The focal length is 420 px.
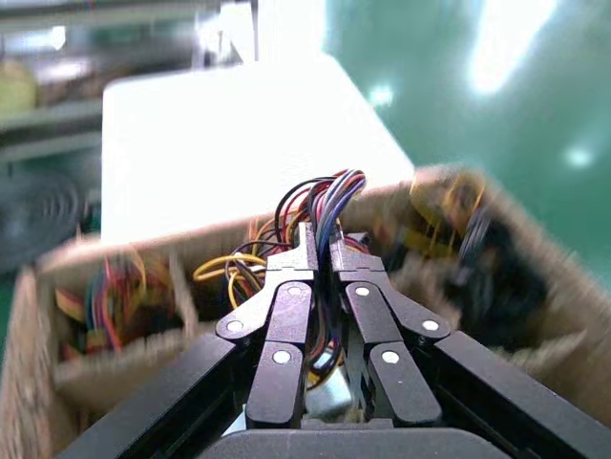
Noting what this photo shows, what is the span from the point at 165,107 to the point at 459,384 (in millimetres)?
921

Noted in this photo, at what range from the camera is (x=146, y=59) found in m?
1.53

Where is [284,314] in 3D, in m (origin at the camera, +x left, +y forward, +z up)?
(0.005, 0.105, -0.021)

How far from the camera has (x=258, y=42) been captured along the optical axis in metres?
1.28

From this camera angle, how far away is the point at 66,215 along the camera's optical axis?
3.016ft

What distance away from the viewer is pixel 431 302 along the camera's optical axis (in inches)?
12.49

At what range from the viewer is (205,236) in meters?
0.33

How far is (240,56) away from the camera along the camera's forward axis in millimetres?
1489

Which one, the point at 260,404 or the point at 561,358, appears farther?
the point at 561,358

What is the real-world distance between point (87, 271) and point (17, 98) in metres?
1.29

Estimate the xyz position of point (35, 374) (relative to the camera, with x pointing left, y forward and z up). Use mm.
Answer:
(168, 250, -90)

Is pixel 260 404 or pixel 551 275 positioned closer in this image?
pixel 260 404

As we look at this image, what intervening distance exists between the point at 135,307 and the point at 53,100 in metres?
1.36

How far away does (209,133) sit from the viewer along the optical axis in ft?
2.75

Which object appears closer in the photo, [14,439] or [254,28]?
[14,439]

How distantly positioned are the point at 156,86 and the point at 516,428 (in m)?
1.01

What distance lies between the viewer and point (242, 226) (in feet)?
1.11
